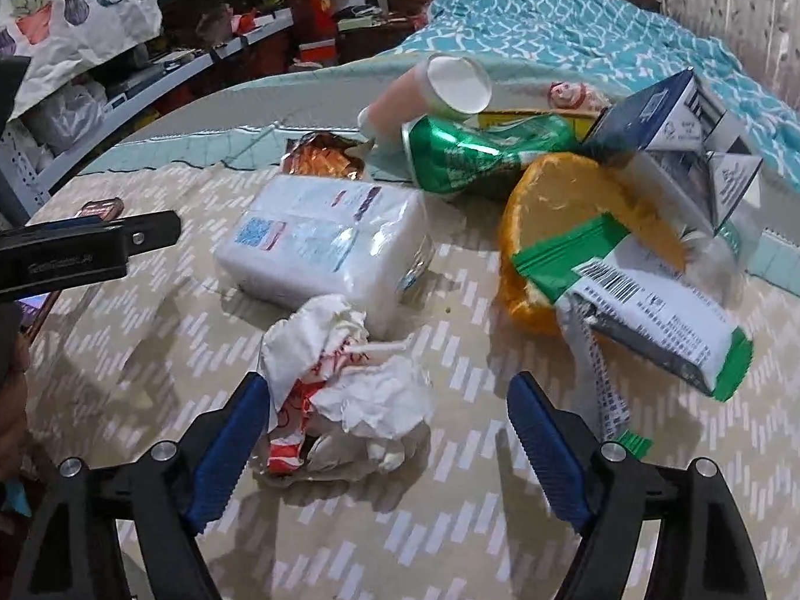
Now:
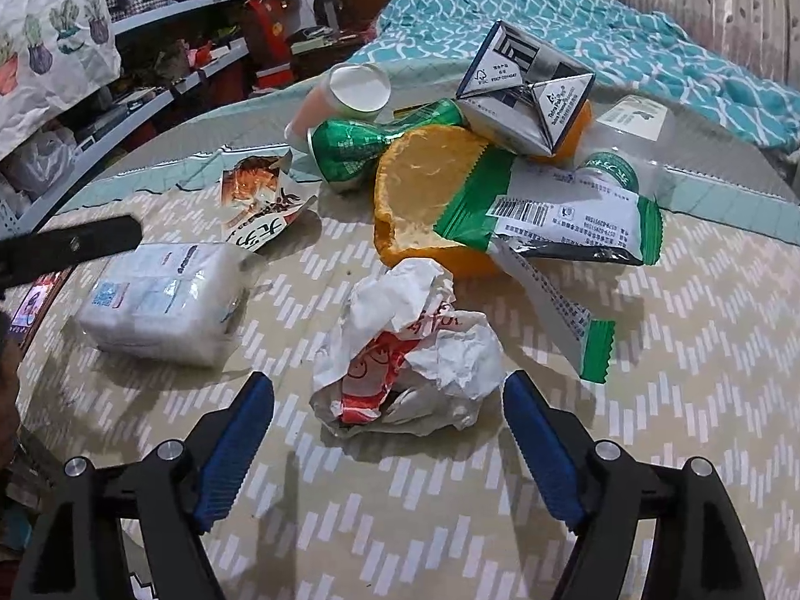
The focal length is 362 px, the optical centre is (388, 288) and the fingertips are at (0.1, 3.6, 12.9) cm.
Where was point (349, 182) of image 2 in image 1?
[450, 195]
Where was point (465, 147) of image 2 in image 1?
[593, 185]
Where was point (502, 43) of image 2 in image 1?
[692, 97]
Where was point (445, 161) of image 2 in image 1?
[570, 196]
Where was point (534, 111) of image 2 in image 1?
[706, 183]
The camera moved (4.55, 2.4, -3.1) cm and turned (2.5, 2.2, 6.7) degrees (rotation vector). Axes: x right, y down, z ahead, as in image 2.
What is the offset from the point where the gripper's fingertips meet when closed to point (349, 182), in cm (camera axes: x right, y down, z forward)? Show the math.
In image 1: (450, 195)
Lens distortion: small
With the camera's turn undone = (450, 195) rotated by (-2.5, -2.2, -6.7) degrees = (425, 206)
Shift in x = 425 - 349 = 76 px
Pixels from centre = 425 - 388 = 37 px
Depth = (focal length · move right - pixels from centre · move ahead) / shift = (362 · 4.55 - 37 · (-3.1)) / 76 = (1647.1 - (-114.7)) / 76 = 1761.8 / 76 = 23.2 cm
Right of the camera ≈ -2.5 cm
Down from the camera ≈ -7.0 cm
Offset = (right, down, depth) - fingertips = (-2.5, -7.0, 23.2) - (0.1, 3.6, 12.9) = (-2.6, -10.6, 10.3) cm
Would closing now pinch that exact spot? no
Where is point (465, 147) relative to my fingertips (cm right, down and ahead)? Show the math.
In image 1: (593, 185)
Lens distortion: too large to triangulate
Depth by eye ≈ 17.7 cm
Right of the camera ≈ 4.1 cm
Down from the camera ≈ -7.4 cm
Offset = (right, down, depth) - fingertips = (4.1, -7.4, 17.7) - (0.1, 3.6, 12.9) = (4.0, -11.0, 4.8) cm
Would closing now pinch that exact spot? no
